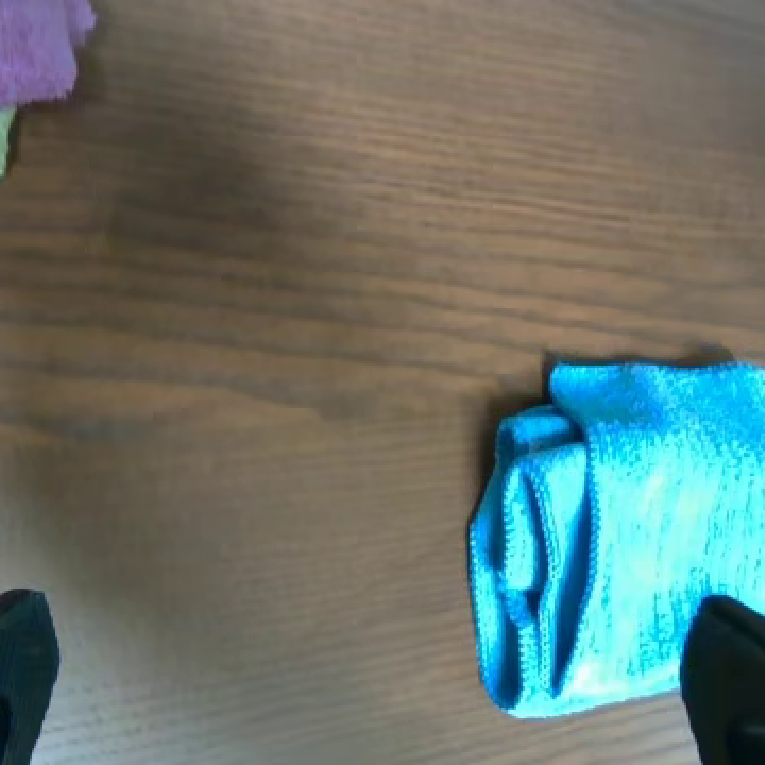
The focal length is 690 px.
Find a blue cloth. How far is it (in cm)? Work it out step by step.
Pixel: (642, 517)
Edges: (596, 366), (668, 690)
Size in pixels = sqrt((668 - 596)**2 + (690 - 366)**2) = 332 px
Physical size ~ 12.9 cm
Depth = focal length * physical size / size in pixels = 690 * 12.9 / 332 = 26.8 cm
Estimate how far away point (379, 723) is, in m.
0.243
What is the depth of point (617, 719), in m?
0.283
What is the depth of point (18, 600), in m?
0.088
